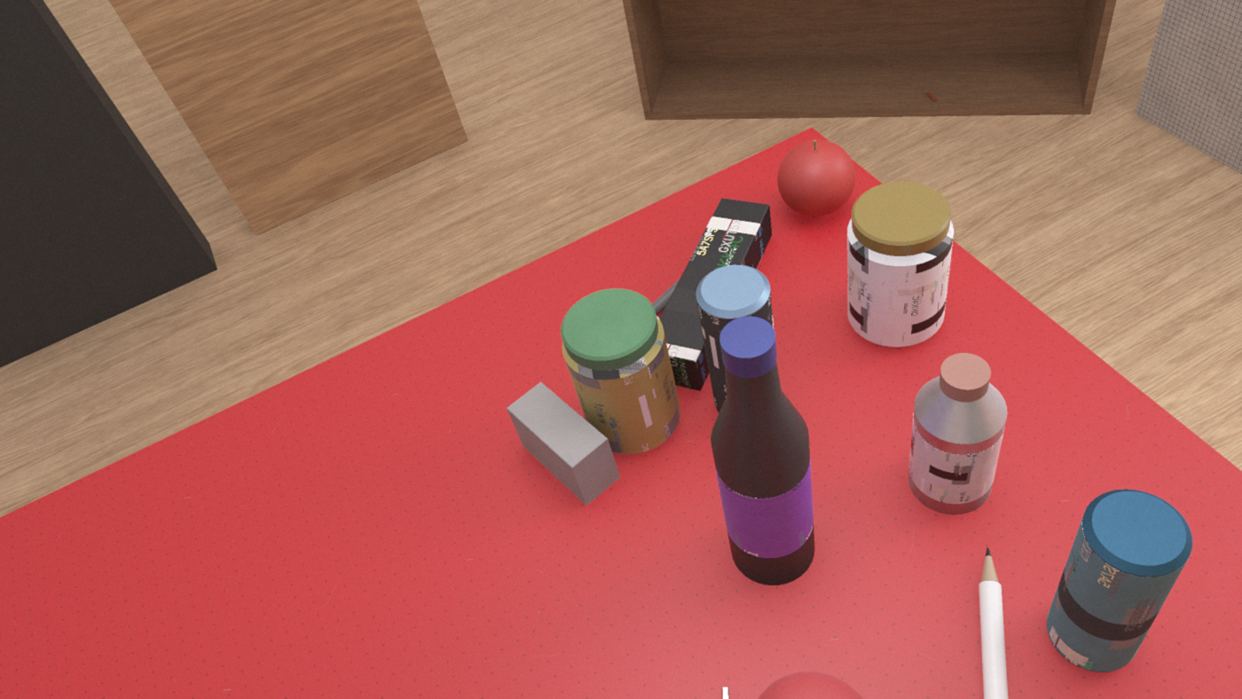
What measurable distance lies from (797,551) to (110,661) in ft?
1.720

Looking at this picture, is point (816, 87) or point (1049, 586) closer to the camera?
point (1049, 586)

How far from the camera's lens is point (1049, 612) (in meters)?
0.596

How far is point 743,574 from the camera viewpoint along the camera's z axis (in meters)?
0.669

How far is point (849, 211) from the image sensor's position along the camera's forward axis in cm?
89.5

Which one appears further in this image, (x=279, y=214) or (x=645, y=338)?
(x=279, y=214)

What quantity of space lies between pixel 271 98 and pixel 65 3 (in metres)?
1.749

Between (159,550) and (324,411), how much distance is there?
174 millimetres

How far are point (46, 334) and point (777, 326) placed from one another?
67.06 inches

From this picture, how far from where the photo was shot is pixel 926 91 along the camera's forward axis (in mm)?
1929

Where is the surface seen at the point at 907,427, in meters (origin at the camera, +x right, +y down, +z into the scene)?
(0.221, 0.060, 0.727)

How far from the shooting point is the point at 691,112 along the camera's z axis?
2.039 m

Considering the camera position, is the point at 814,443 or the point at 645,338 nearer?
the point at 645,338

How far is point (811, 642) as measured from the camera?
630 millimetres

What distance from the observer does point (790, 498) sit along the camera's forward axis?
0.583 m

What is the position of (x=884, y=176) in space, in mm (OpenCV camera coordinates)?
(509, -333, 1816)

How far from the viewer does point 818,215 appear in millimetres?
883
